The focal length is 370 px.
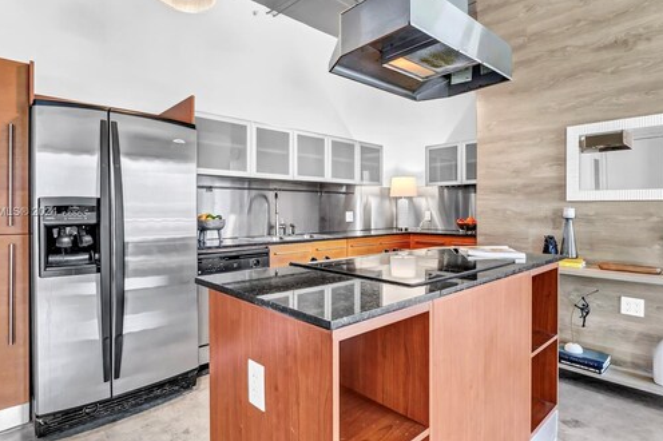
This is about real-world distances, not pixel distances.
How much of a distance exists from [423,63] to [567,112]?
1878 millimetres

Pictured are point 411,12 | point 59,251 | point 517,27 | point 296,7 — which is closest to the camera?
point 411,12

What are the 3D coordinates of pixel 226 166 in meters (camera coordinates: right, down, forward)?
(-0.95, -0.49, 3.28)

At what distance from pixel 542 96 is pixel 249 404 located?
3120 mm

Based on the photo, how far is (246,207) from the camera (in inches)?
147

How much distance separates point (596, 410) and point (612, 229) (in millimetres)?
1217

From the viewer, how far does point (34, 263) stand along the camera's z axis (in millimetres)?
1992

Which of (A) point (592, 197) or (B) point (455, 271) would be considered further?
(A) point (592, 197)

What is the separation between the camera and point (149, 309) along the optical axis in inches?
91.8

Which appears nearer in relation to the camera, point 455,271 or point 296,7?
point 455,271

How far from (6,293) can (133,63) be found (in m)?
1.95

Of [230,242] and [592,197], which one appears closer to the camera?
[592,197]

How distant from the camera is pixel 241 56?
3670 mm

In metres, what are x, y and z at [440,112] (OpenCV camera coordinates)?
(1.49, -1.48, 5.14)

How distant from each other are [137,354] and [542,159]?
3284 mm

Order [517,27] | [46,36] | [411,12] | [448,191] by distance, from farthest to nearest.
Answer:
[448,191]
[517,27]
[46,36]
[411,12]

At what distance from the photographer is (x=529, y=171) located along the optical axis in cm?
313

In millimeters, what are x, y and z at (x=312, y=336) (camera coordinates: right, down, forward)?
(-50, 283, 916)

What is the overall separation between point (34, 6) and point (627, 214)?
173 inches

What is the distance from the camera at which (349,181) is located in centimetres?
438

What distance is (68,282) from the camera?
203 cm

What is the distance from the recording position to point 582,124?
283cm

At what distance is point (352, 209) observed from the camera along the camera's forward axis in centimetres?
482
